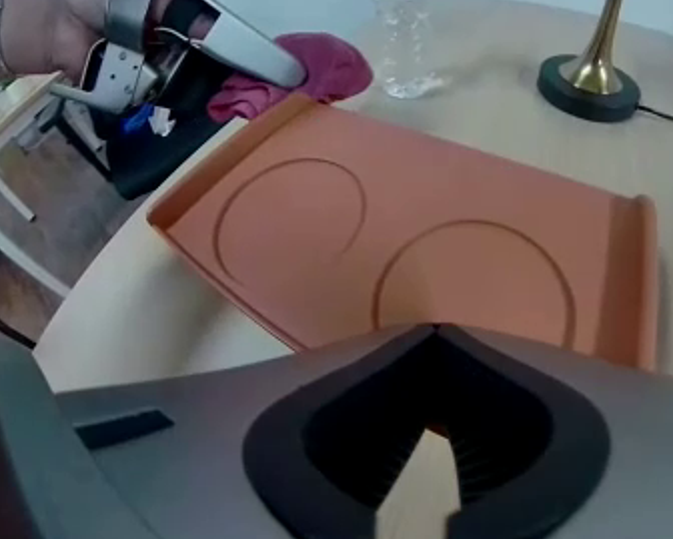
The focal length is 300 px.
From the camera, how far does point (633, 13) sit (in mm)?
264

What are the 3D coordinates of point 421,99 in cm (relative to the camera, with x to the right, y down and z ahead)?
(8.8, -19.0, 29.3)

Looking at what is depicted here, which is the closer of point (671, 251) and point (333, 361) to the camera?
point (333, 361)

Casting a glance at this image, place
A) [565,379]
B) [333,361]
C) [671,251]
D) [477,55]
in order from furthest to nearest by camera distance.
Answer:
[477,55] > [671,251] > [333,361] > [565,379]

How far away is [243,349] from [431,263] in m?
0.142

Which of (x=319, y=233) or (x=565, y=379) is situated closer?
(x=565, y=379)

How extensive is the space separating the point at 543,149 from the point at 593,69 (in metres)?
0.131

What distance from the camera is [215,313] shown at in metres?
0.232

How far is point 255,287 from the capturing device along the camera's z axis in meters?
0.157

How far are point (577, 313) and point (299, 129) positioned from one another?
0.190m

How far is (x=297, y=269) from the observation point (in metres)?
0.153

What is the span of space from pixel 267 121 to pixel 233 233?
79 millimetres

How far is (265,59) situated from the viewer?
18.2 cm

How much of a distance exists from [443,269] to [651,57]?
0.573 metres

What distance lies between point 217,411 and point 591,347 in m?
0.132

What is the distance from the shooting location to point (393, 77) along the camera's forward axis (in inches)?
11.25

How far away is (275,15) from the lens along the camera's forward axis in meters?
0.849

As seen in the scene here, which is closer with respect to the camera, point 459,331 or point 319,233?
point 459,331

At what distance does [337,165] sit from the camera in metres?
0.164

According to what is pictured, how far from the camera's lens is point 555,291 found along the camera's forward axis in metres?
0.111

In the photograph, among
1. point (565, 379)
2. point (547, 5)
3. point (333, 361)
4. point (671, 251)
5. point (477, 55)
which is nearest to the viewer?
point (565, 379)

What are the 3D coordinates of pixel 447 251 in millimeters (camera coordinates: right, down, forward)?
(50, -7, 132)

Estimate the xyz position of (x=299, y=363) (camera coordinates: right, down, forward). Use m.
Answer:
(-0.011, 0.028, 0.096)
